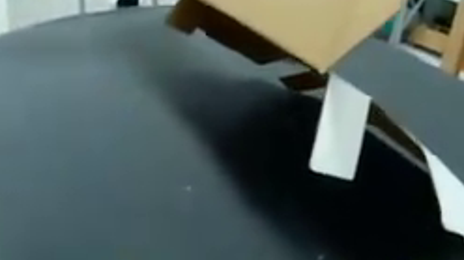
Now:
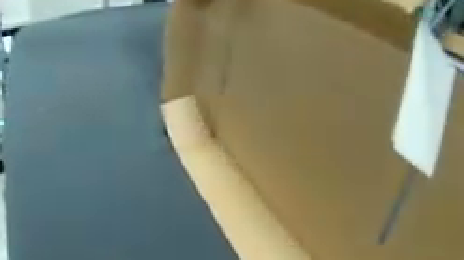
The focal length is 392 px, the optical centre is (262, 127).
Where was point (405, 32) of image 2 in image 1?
moved
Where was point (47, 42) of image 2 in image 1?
[24, 48]
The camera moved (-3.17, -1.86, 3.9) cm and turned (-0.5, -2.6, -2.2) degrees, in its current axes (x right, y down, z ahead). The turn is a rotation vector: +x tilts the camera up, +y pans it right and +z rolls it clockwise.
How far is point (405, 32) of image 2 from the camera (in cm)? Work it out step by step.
In image 1: it moved, so can't triangulate
Estimated depth ≈ 14.9 cm
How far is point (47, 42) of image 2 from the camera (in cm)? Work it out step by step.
In image 1: (24, 48)
Lens distortion: too large to triangulate
Estimated depth ≈ 55.1 cm
